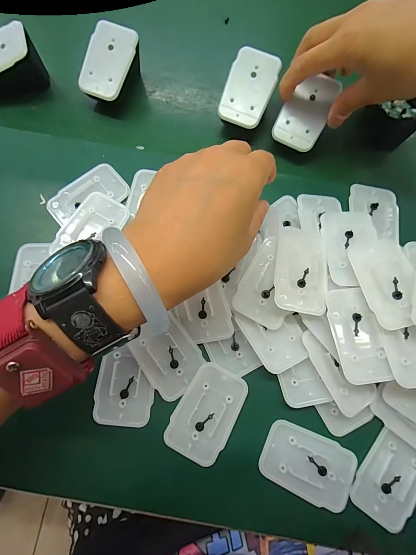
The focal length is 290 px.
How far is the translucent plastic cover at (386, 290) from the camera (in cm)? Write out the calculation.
Edges: (373, 241), (409, 326)
Actual span ≈ 7.0 cm
Span in pixels = √((409 - 373)² + (326 - 241)²) = 92 px
Depth = focal length × actual span / span in pixels = 290 × 7.0 / 92 = 22.1 cm
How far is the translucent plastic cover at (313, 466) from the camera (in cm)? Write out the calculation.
Edges: (263, 447), (351, 485)
Actual span ≈ 7.2 cm
Span in pixels = √((351 - 263)² + (485 - 447)²) = 96 px
Depth = focal length × actual span / span in pixels = 290 × 7.2 / 96 = 21.8 cm
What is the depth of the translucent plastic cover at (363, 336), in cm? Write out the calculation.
Edges: (341, 288), (370, 384)
Actual span ≈ 7.3 cm
Span in pixels = √((370 - 341)² + (384 - 288)²) = 100 px
Depth = focal length × actual span / span in pixels = 290 × 7.3 / 100 = 21.2 cm
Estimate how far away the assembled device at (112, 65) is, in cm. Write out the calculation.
Edges: (120, 25), (95, 99)
Actual span ≈ 7.8 cm
Span in pixels = √((120 - 95)² + (99 - 25)²) = 78 px
Depth = focal length × actual span / span in pixels = 290 × 7.8 / 78 = 29.0 cm
